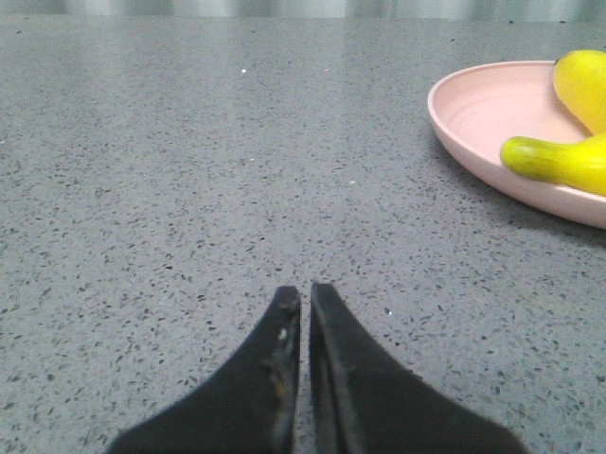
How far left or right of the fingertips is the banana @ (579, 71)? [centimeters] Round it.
Looks like 18 centimeters to the right.

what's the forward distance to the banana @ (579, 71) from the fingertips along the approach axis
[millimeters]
Approx. 208 millimeters.

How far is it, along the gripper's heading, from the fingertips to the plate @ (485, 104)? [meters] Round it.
Looks like 0.23 meters.

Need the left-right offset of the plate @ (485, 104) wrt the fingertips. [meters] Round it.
Should be 0.13 meters to the right.

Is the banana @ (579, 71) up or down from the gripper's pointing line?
Move up.

